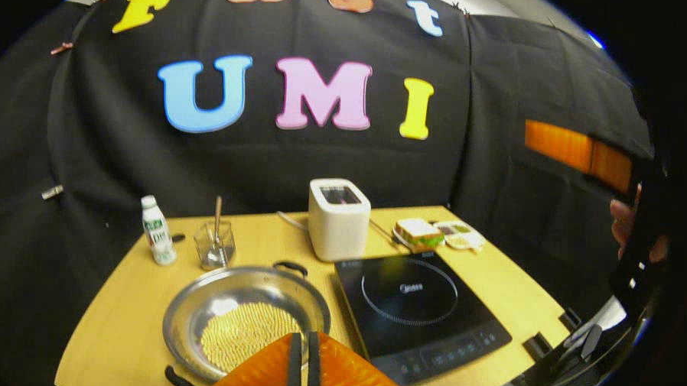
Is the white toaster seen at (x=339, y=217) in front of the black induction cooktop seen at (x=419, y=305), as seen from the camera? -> no
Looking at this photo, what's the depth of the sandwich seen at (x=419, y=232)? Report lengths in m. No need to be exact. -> Its depth is about 0.66 meters.
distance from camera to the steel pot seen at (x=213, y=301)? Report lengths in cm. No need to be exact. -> It's about 38 centimeters away.
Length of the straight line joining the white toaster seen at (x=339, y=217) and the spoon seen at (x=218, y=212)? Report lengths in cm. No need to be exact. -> Estimated: 31 centimeters.
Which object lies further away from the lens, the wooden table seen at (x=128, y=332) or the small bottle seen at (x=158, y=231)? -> the small bottle
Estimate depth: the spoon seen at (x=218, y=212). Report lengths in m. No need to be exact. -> About 0.58 meters from the camera.
